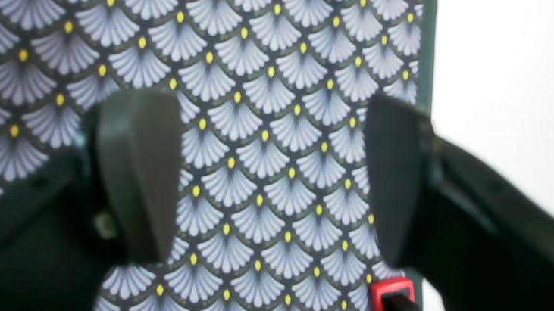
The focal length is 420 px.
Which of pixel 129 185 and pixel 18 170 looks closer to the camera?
pixel 129 185

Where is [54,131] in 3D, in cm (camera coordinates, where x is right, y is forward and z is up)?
(-11.8, 21.9, 1.3)

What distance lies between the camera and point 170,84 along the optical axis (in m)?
0.241

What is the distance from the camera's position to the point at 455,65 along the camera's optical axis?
0.297 meters

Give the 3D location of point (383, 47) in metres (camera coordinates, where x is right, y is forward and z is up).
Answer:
(0.071, 0.278, 0.073)

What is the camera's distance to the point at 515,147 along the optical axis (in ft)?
1.038

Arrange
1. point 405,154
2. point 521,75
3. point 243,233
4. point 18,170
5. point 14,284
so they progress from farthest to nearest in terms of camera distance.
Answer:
point 521,75 → point 243,233 → point 18,170 → point 405,154 → point 14,284

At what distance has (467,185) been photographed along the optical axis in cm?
7.7

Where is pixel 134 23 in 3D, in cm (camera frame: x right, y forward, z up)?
(-8.1, 23.3, 7.5)

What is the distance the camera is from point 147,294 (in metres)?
0.237

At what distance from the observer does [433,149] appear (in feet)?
0.274

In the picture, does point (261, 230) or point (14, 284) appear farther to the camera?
point (261, 230)

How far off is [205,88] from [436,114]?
16.1cm

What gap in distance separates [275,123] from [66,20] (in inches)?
5.13

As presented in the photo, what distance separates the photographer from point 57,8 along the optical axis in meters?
0.220

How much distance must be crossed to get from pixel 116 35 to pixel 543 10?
31.5cm

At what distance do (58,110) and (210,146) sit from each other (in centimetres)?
8.4

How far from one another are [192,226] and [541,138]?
0.273m

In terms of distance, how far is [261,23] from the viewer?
0.840 ft

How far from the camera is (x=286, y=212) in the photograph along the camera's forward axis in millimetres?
262

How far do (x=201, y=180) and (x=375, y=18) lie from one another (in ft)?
0.511

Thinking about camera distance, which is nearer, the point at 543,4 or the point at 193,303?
the point at 193,303

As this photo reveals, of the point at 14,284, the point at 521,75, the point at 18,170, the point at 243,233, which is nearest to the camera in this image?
the point at 14,284
